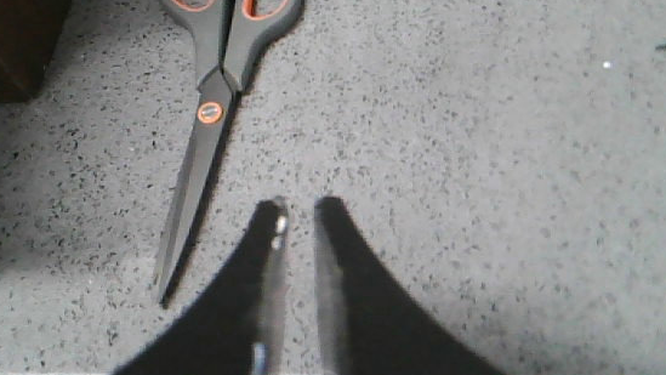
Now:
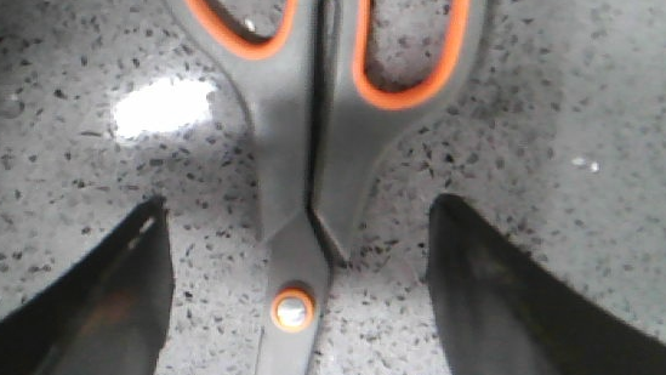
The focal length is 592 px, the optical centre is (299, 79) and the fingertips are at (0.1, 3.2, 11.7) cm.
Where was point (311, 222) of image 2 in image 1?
[222, 72]
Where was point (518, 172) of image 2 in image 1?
[331, 54]
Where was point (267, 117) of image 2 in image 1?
[201, 32]
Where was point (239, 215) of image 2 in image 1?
[187, 91]
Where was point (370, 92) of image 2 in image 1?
[250, 16]
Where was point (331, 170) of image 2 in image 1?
[232, 47]
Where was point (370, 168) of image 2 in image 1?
[251, 44]
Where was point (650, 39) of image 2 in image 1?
out of view
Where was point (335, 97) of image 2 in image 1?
[234, 20]
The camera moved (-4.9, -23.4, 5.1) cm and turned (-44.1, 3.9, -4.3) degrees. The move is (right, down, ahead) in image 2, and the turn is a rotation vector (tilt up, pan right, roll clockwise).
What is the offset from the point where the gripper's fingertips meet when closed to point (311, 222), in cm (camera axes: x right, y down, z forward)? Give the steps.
Match in image 1: (222, 72)
Lens distortion: small
With the camera's turn undone = (222, 72) rotated by (44.1, -3.9, 4.3) degrees = (161, -526)
Parallax in y = -526 - 222 = -748 px
Pixels from centre = -526 - 79 = -605 px
Depth = (focal length * move down - pixels from centre * move ahead) / parallax = (592 * (-23.4) - (-605) * 5.1) / (-748) = (-13852.8 - (-3085.5)) / (-748) = -10767.3 / (-748) = 14.4 cm
Right of the camera = (x - centre x) * depth / focal length = (311 - 299) * 14.4 / 592 = 0.3 cm
Down from the camera = (y - centre y) * depth / focal length = (222 - 79) * 14.4 / 592 = 3.5 cm
From the fingertips = (right, down, depth) - fingertips = (0.3, 3.5, 14.4) - (0.1, 3.2, 11.7) = (0.2, 0.3, 2.7) cm
Is that point where the fingertips would close? no
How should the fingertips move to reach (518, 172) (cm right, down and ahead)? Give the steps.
Match in image 1: (331, 54)
Lens distortion: small
With the camera's turn undone = (331, 54) rotated by (44.1, -3.9, 4.3) degrees = (319, -541)
Parallax in y = -541 - 172 = -713 px
Pixels from centre = -541 - 79 = -620 px
Depth = (focal length * move down - pixels from centre * move ahead) / parallax = (592 * (-23.4) - (-620) * 5.1) / (-713) = (-13852.8 - (-3162)) / (-713) = -10690.8 / (-713) = 15.0 cm
Right of the camera = (x - centre x) * depth / focal length = (518 - 299) * 15.0 / 592 = 5.5 cm
Down from the camera = (y - centre y) * depth / focal length = (172 - 79) * 15.0 / 592 = 2.4 cm
From the fingertips = (right, down, depth) - fingertips = (5.5, 2.4, 15.0) - (0.1, 3.2, 11.7) = (5.4, -0.8, 3.3) cm
Is that point where the fingertips would close? no
